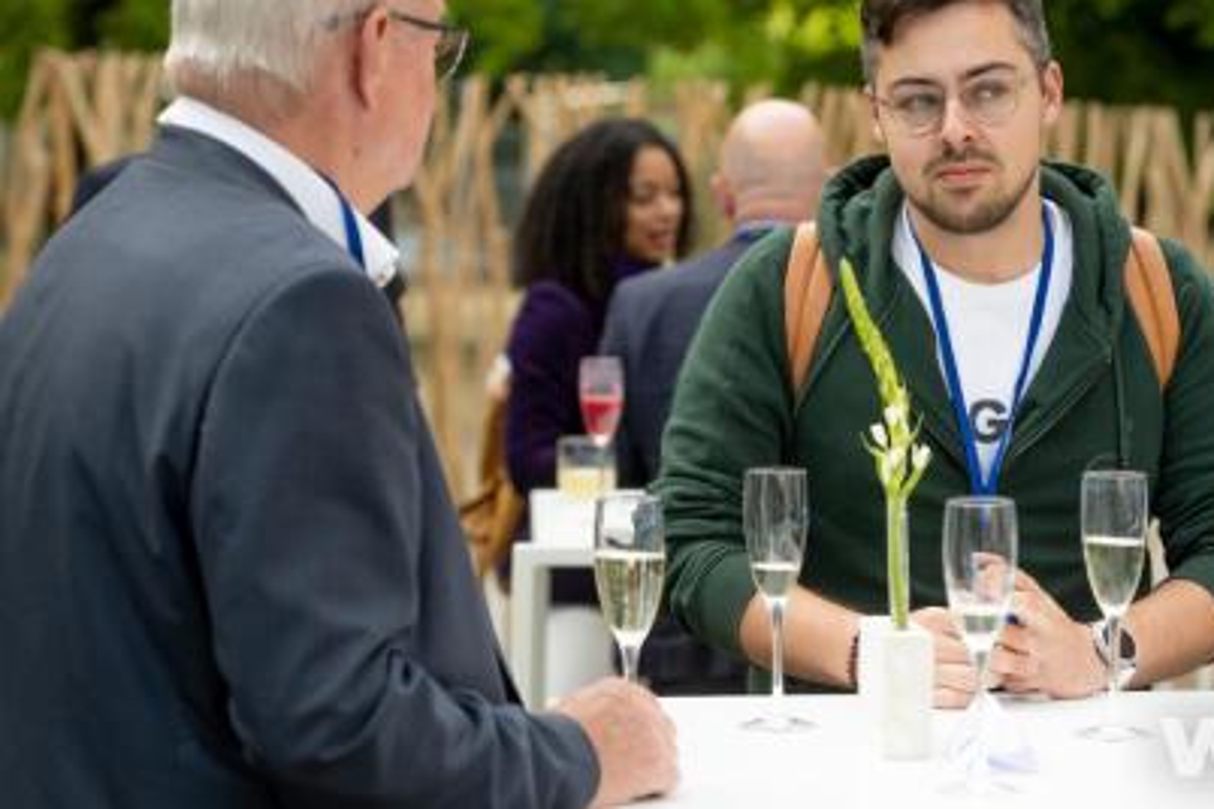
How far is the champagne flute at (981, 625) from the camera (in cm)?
297.9
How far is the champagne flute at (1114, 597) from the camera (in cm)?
313.7
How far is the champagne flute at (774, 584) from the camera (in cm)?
320.7
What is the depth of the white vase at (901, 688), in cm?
299.4
